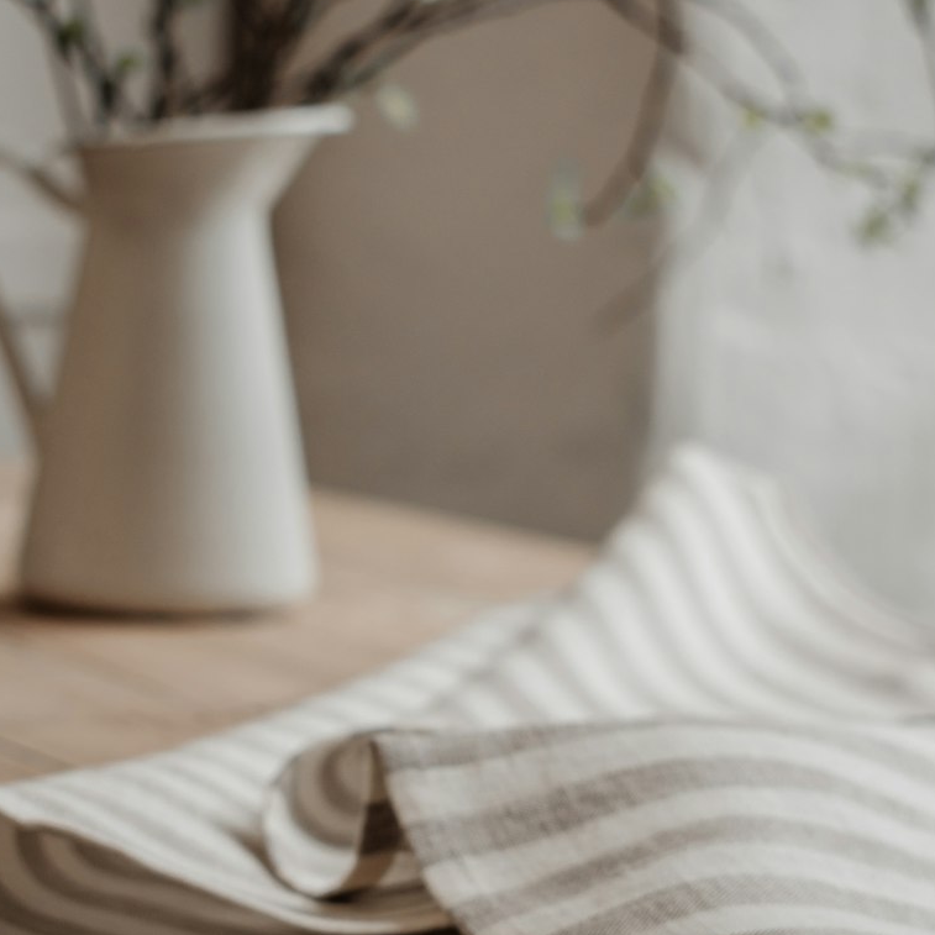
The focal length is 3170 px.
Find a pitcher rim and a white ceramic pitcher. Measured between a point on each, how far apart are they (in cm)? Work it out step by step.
Pitcher rim: pixel (222, 129), depth ≈ 141.5 cm
White ceramic pitcher: pixel (164, 373), depth ≈ 144.5 cm
Gap across the image ≈ 11.1 cm
Depth gap = 144.5 - 141.5 = 3.0 cm
Distance = √(gap across the image² + depth gap²) = √(11.1² + 3.0²) = 11.5 cm
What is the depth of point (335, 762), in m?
1.076
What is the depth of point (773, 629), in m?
1.352
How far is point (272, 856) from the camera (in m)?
1.037
